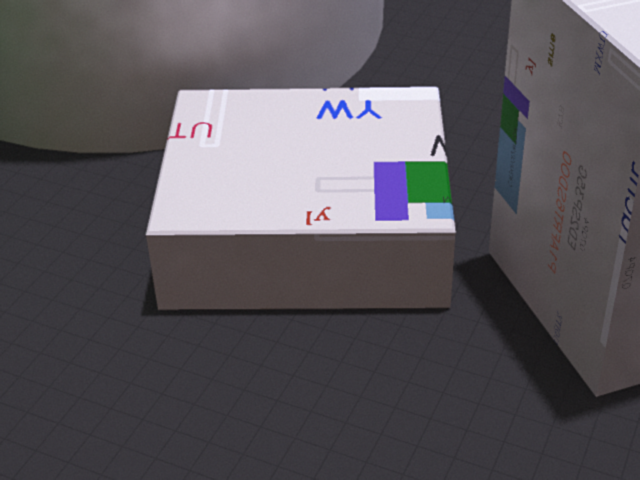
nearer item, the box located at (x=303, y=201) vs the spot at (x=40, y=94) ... box located at (x=303, y=201)
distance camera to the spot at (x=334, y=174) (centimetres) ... 31.7
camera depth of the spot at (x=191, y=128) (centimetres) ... 33.8
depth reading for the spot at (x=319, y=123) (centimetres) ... 33.8
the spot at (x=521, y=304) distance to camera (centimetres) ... 31.5
